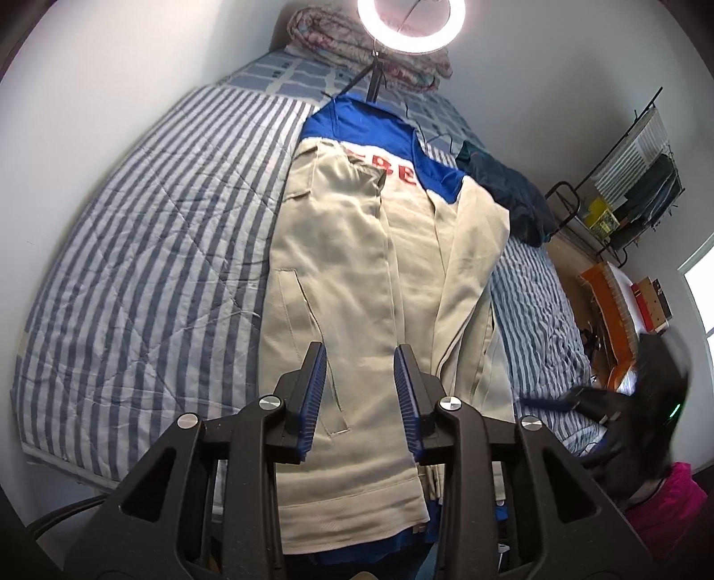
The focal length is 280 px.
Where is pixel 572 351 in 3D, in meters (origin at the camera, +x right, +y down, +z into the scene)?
(0.453, 0.144, 0.433)

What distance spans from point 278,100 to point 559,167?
7.319 feet

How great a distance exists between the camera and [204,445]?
0.061 m

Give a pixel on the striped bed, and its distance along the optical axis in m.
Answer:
(147, 232), 0.240 m

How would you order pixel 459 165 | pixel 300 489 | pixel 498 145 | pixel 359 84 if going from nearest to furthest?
pixel 300 489
pixel 459 165
pixel 359 84
pixel 498 145

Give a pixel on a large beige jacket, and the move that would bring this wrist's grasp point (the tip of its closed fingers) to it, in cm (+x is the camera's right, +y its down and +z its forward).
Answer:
(348,277), offset (-0.9, -4.1, 17.1)

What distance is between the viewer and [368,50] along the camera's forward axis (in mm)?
819

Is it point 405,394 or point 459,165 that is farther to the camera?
point 459,165

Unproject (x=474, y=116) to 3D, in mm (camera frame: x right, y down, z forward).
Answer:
(774, -1103, 1453)

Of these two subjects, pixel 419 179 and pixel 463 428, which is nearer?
pixel 463 428

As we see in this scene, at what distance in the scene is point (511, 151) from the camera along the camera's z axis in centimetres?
163.6

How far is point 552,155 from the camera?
1573 millimetres

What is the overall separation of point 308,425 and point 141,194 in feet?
1.162

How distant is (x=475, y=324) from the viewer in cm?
34.6

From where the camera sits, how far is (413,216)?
42.4 cm

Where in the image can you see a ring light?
(411, 17)

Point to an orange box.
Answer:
(607, 304)

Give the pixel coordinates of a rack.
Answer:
(645,110)

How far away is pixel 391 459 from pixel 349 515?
0.205 feet

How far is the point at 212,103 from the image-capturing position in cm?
41.4

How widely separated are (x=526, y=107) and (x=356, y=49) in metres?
1.283

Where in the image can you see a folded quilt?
(370, 48)

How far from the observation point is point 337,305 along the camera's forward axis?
0.911ft
